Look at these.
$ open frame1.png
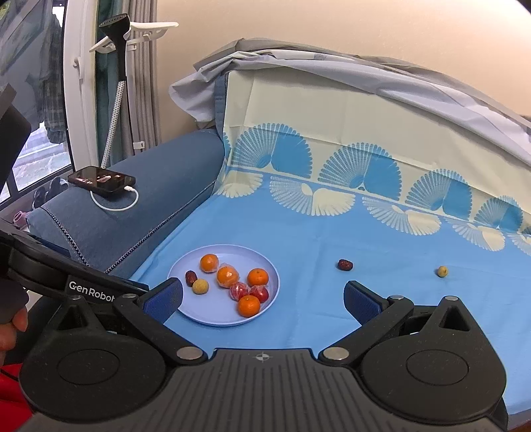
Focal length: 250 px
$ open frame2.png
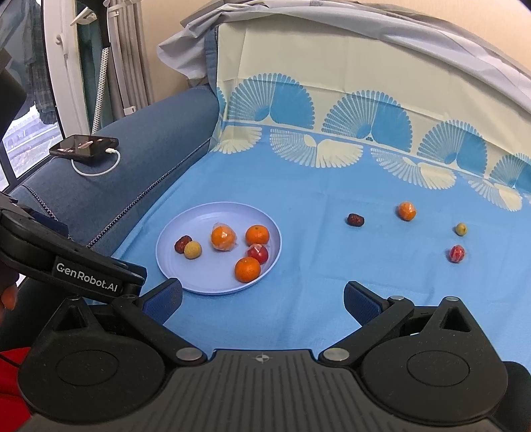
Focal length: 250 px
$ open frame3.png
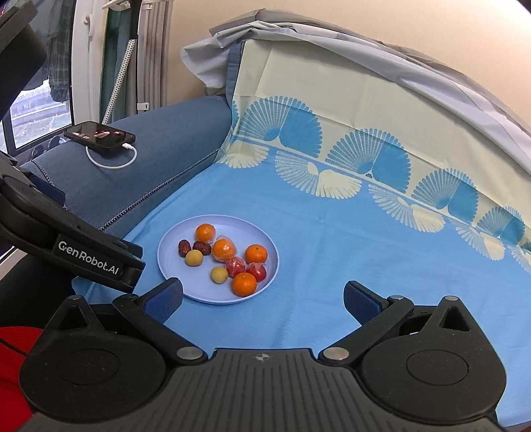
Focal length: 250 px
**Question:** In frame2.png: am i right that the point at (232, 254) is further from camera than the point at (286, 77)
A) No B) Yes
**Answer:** A

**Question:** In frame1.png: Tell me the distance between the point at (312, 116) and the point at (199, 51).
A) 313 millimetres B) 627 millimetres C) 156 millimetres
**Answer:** B

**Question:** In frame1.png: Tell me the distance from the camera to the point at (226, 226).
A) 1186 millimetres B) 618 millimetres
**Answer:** B

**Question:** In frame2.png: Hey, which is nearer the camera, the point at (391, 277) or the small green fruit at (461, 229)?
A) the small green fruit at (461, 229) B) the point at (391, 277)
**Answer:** B

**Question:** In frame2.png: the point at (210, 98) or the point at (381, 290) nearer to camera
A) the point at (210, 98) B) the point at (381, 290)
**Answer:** B

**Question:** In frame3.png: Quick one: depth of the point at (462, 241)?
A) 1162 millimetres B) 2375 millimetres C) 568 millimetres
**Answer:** C

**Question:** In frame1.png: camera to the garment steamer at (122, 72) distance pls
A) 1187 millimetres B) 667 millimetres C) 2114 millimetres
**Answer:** B

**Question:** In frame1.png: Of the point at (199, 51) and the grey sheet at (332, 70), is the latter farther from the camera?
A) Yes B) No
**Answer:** B

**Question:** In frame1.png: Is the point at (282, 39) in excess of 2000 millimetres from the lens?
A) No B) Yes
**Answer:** A

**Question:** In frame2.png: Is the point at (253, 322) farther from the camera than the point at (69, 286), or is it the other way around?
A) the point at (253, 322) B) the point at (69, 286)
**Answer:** A

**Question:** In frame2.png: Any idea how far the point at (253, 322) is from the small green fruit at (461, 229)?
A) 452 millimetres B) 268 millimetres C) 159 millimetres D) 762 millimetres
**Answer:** A

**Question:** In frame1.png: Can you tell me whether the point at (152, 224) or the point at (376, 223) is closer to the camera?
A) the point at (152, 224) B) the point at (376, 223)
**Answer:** A

